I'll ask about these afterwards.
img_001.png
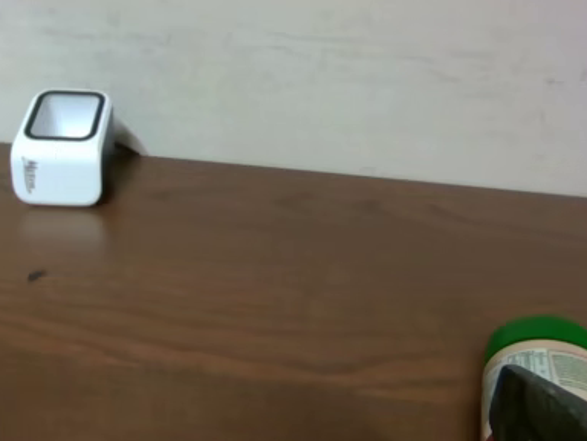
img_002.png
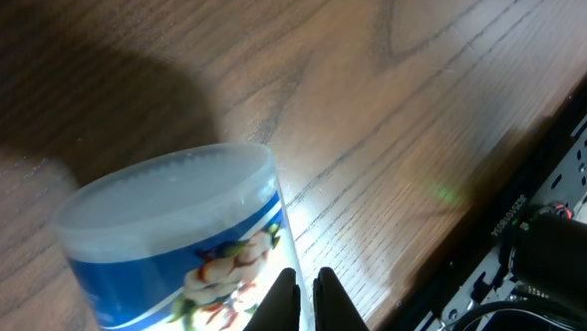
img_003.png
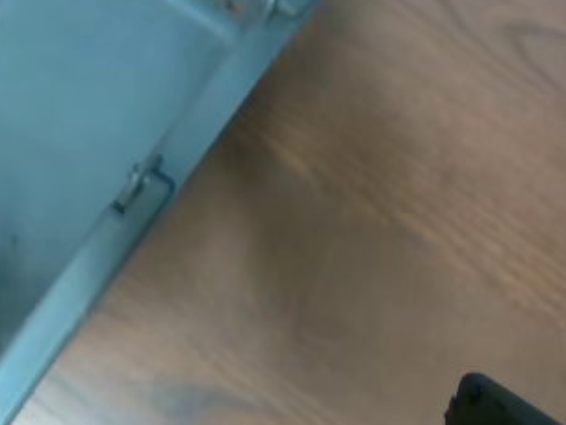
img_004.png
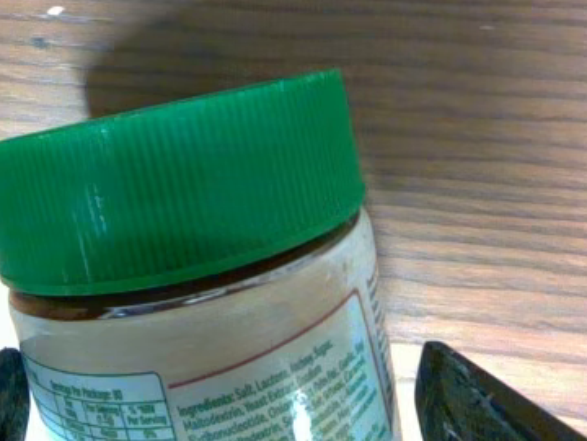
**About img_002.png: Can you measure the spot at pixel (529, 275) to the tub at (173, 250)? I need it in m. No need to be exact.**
0.27 m

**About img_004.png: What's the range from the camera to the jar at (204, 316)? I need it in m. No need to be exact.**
0.07 m

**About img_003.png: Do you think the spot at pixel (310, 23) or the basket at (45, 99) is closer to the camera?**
The basket at (45, 99)

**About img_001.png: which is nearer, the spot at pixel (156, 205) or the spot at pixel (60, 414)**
The spot at pixel (60, 414)

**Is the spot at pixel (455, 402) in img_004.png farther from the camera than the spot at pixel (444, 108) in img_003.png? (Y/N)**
N

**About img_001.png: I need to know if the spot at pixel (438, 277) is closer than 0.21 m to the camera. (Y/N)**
N

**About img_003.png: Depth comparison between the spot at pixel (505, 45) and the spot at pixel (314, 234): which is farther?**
The spot at pixel (505, 45)

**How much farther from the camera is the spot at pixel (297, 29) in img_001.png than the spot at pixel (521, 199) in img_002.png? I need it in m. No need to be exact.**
0.29 m

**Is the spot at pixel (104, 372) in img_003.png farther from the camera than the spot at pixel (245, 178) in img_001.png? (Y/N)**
N

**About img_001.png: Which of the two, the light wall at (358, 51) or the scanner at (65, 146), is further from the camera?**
The light wall

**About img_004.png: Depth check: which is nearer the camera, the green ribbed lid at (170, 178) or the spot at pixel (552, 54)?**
The green ribbed lid at (170, 178)

